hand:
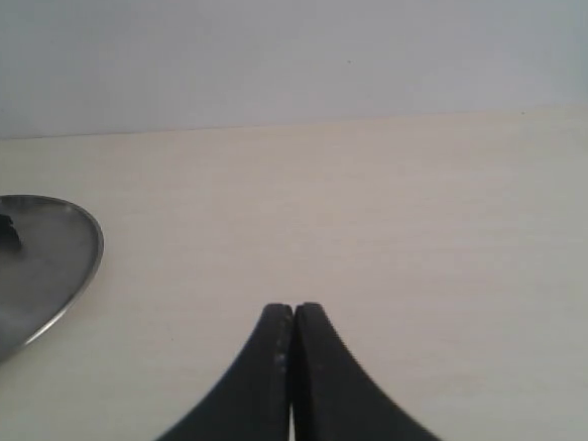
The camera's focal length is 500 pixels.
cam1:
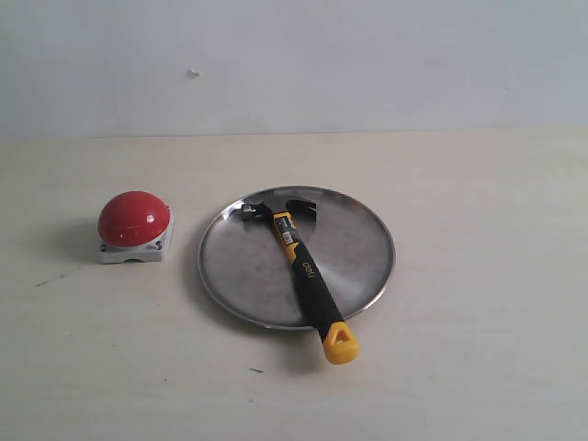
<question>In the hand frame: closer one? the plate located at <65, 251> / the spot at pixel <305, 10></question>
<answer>The plate located at <65, 251></answer>
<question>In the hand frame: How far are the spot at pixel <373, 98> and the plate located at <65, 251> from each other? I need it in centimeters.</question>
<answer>Approximately 42.6 centimetres</answer>
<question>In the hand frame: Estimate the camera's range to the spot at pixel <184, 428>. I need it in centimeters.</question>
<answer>Approximately 6.9 centimetres</answer>
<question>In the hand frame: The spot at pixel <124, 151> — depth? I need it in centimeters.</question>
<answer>Approximately 62.9 centimetres</answer>
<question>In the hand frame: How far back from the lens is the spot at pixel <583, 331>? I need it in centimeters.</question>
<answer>Approximately 36.6 centimetres</answer>
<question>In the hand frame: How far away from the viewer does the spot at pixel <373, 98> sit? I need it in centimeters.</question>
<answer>Approximately 66.5 centimetres</answer>
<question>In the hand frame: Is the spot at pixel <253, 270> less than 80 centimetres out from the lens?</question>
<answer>Yes</answer>
